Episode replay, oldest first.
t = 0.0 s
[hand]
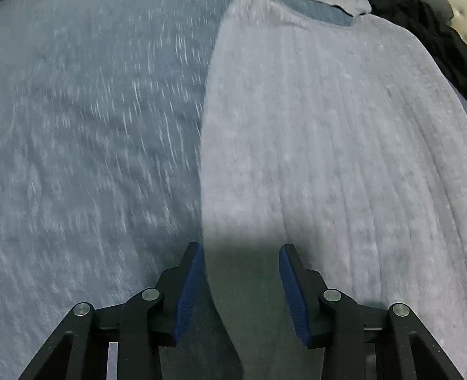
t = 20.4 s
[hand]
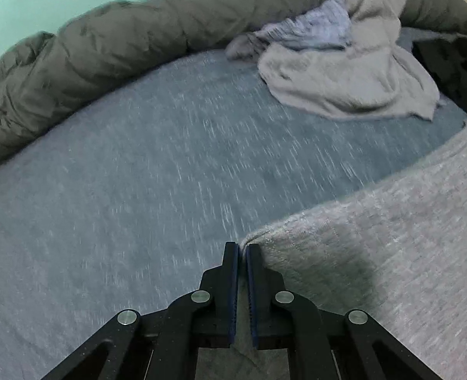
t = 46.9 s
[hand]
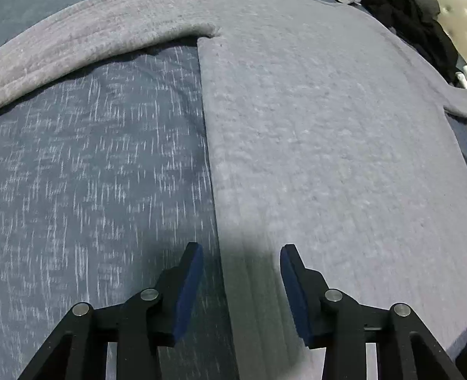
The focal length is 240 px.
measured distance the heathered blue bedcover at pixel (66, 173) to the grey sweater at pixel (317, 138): 219 mm
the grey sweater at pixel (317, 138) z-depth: 210 mm
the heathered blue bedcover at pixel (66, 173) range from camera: 150 mm
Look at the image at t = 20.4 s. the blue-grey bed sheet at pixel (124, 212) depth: 258 mm
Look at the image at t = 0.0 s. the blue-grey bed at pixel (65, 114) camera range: 167 mm
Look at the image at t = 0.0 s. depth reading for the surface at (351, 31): 299 mm
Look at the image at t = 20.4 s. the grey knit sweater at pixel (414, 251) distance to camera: 134 mm
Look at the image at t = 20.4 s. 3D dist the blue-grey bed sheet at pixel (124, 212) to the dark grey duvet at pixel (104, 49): 339 mm
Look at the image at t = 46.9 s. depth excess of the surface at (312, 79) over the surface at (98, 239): 94 mm
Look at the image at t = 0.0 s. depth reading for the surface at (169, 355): 121 mm
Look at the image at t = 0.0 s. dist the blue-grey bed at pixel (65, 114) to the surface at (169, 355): 207 mm
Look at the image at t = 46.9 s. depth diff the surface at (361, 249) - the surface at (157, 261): 32 mm
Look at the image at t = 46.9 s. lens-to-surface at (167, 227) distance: 161 mm
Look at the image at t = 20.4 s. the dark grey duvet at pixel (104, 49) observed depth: 356 mm
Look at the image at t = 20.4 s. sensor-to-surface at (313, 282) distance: 130 mm
